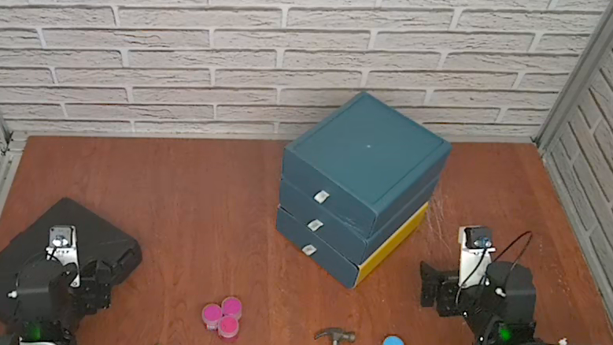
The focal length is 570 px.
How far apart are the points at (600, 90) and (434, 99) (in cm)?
30.1
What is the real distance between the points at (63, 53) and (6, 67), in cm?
12.6
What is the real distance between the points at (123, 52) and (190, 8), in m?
0.168
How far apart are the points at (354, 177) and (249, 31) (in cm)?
38.2
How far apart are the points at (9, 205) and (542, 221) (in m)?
1.037
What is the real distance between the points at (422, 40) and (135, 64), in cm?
55.9
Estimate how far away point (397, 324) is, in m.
0.964
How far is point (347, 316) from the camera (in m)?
0.969
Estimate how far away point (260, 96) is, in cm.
119.3
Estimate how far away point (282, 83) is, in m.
1.162
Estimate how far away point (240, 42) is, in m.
1.093
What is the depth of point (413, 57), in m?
1.118
